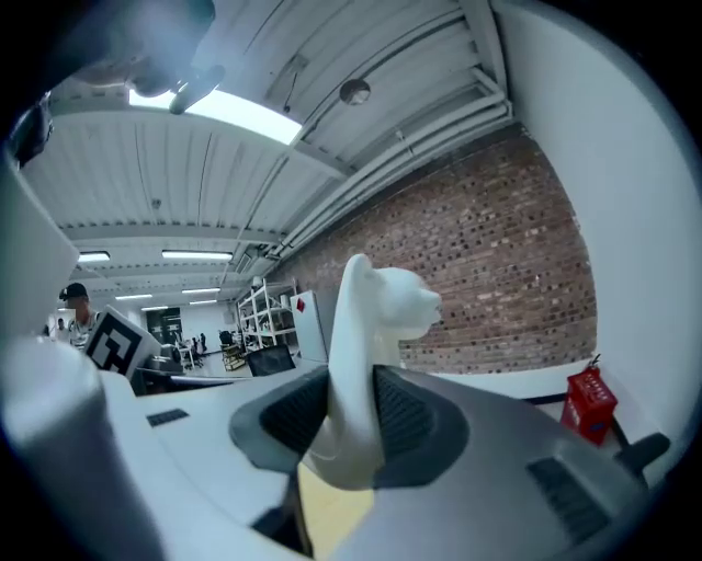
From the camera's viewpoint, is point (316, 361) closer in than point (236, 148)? no
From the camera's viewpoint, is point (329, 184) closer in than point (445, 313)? no
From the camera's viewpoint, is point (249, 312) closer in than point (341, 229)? no
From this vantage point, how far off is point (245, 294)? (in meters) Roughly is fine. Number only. 4.1
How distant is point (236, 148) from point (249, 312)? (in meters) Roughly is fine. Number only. 3.8
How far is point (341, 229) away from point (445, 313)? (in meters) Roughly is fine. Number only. 1.7
